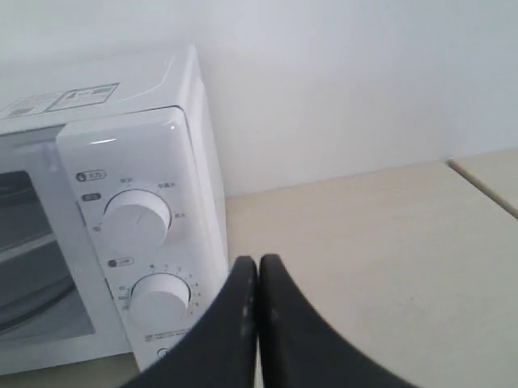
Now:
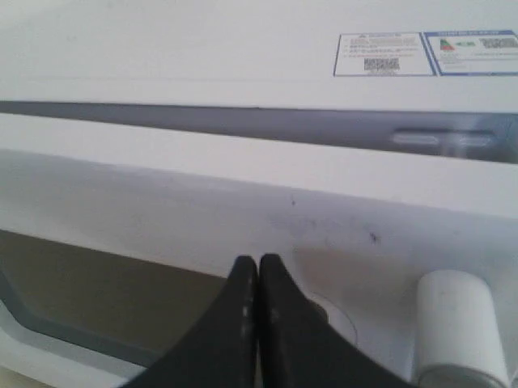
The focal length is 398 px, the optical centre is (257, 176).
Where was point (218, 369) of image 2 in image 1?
on the gripper
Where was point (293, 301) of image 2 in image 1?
on the gripper
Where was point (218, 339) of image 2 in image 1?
on the gripper
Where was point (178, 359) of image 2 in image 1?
on the gripper
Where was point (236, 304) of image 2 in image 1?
on the gripper
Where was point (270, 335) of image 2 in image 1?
on the gripper
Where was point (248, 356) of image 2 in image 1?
on the gripper
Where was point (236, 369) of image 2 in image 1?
on the gripper
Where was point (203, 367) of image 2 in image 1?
on the gripper
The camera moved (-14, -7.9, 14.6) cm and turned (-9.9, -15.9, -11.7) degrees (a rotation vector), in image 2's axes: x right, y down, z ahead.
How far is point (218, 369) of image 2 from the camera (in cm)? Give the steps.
Same point in image 1: it moves with the camera, so can't triangulate
Depth by eye ≈ 6.3 cm
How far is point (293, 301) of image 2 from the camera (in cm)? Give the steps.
Same point in image 1: it moves with the camera, so can't triangulate
Depth by eye ≈ 8.8 cm
